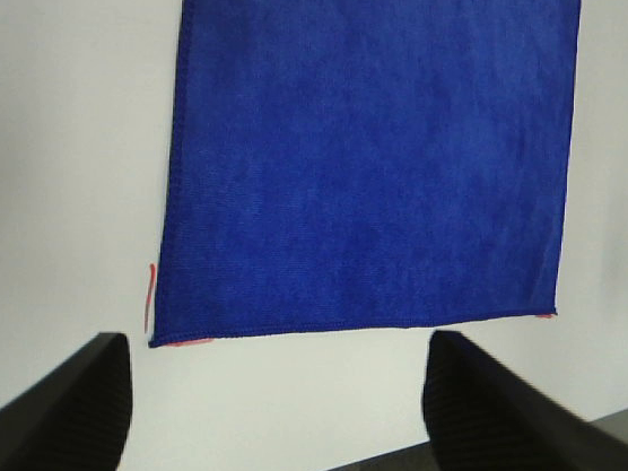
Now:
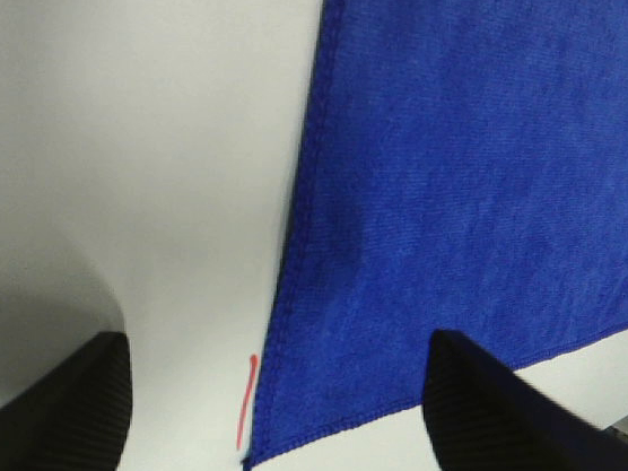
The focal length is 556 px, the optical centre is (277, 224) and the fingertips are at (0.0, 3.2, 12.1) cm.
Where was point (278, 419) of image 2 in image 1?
[172, 314]
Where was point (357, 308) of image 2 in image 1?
[223, 246]
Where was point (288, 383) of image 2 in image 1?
[178, 288]
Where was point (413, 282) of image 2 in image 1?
[263, 235]
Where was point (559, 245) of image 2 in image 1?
[386, 233]
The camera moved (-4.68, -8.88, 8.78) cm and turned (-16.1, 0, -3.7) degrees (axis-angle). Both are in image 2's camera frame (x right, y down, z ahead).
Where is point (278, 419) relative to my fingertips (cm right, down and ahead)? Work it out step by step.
In image 1: (172, 314)
Lens distortion: small
Corrected for the turn = (172, 314) rotated by (16.1, 0, 3.7) degrees = (172, 150)
Disparity in y = 150 − 419 = -269 px
Pixels from centre = 150 − 224 = -74 px
Depth = (focal length × move down − pixels from centre × move ahead) / disparity = (556 × (-8.88) − (-74) × 8.78) / (-269) = (-4937.28 − (-649.72)) / (-269) = -4287.56 / (-269) = 15.9 cm
Right of the camera = (x − centre x) × depth / focal length = (278 − 277) × 15.9 / 556 = 0.0 cm
Down from the camera = (y − centre y) × depth / focal length = (419 − 224) × 15.9 / 556 = 5.6 cm
Offset = (right, down, depth) − fingertips = (0.0, 5.6, 15.9) − (0.0, 3.2, 12.1) = (0.0, 2.4, 3.8) cm
Is that point where the fingertips would close? no
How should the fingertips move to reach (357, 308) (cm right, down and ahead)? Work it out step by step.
In image 1: (223, 246)
Lens distortion: small
Corrected for the turn = (223, 246) rotated by (16.1, 0, 3.7) degrees = (225, 83)
Disparity in y = 83 − 308 = -225 px
Pixels from centre = 83 − 224 = -141 px
Depth = (focal length × move down − pixels from centre × move ahead) / disparity = (556 × (-8.88) − (-141) × 8.78) / (-225) = (-4937.28 − (-1237.98)) / (-225) = -3699.3 / (-225) = 16.4 cm
Right of the camera = (x − centre x) × depth / focal length = (357 − 277) × 16.4 / 556 = 2.4 cm
Down from the camera = (y − centre y) × depth / focal length = (308 − 224) × 16.4 / 556 = 2.5 cm
Offset = (right, down, depth) − fingertips = (2.4, 2.5, 16.4) − (0.0, 3.2, 12.1) = (2.4, -0.7, 4.3) cm
Is that point where the fingertips would close? no
